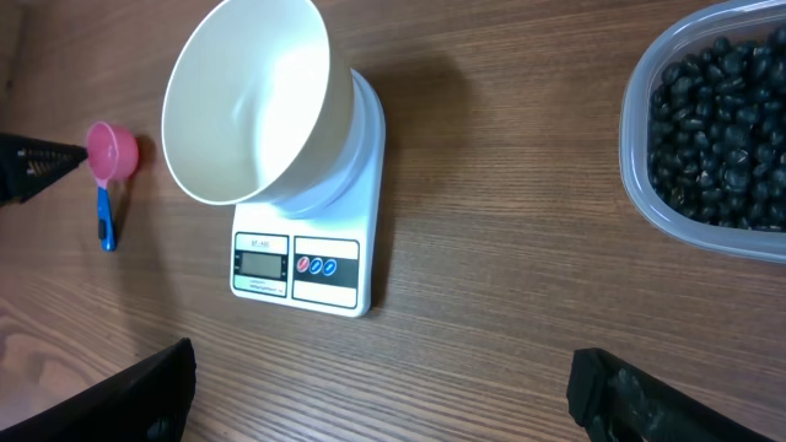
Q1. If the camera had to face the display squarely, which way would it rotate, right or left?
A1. left

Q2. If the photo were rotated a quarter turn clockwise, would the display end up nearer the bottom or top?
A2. top

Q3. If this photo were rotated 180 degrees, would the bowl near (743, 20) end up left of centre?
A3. yes

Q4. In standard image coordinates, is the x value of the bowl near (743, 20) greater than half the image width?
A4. yes

